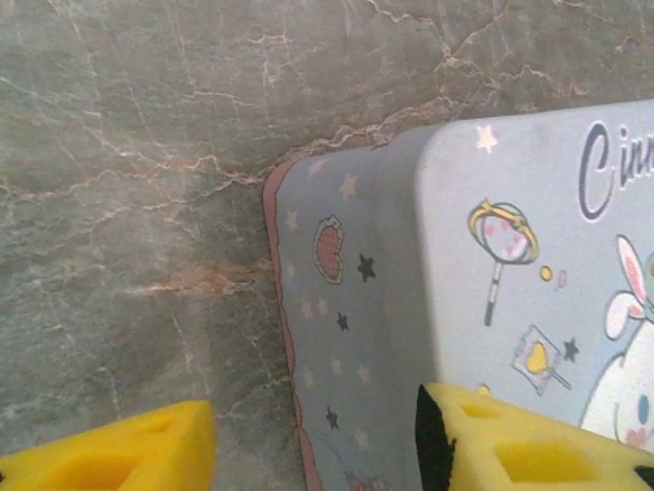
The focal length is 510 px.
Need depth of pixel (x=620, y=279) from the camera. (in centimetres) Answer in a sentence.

The z-distance from the camera to pixel (x=620, y=279) is 13.3 centimetres.

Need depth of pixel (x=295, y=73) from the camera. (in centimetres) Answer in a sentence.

The z-distance from the camera to pixel (x=295, y=73) is 16.4 centimetres.

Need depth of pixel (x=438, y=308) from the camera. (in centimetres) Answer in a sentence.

The z-distance from the camera to pixel (x=438, y=308) is 9.9 centimetres.

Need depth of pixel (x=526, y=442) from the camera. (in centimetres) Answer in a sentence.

The z-distance from the camera to pixel (x=526, y=442) is 7.3 centimetres.

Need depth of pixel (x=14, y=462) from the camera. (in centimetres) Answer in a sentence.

The z-distance from the camera to pixel (x=14, y=462) is 6.8 centimetres.

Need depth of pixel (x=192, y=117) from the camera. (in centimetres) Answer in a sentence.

The z-distance from the camera to pixel (x=192, y=117) is 14.7 centimetres.

